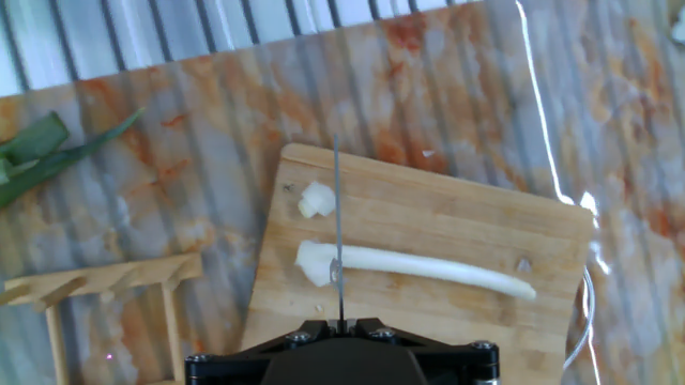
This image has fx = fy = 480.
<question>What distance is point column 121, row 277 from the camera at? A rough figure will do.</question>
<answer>39 cm.</answer>
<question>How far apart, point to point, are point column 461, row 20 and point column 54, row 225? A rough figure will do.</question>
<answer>43 cm.</answer>
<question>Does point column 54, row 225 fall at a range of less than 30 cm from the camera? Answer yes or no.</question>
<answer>No.</answer>
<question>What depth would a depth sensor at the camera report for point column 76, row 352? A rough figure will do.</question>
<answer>43 cm.</answer>
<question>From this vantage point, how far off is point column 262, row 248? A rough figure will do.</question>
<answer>45 cm.</answer>
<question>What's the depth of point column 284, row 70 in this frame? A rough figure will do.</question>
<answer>46 cm.</answer>
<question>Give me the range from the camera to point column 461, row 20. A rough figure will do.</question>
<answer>50 cm.</answer>
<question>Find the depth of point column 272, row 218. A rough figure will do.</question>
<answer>45 cm.</answer>
